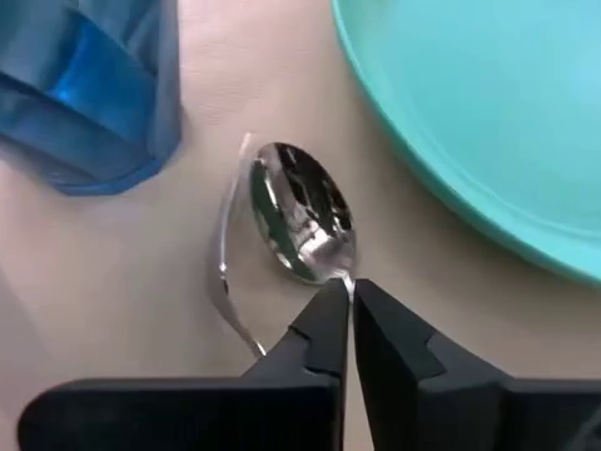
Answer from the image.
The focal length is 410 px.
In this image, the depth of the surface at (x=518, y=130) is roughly 18cm.
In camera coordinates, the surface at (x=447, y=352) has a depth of 6cm.
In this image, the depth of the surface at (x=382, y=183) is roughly 17cm.
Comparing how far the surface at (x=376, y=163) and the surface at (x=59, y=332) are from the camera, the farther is the surface at (x=376, y=163).
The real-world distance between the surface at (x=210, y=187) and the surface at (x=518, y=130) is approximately 14cm.
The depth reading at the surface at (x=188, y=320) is 14cm.
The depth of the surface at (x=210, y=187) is 16cm.
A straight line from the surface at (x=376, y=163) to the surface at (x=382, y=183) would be 1cm long.
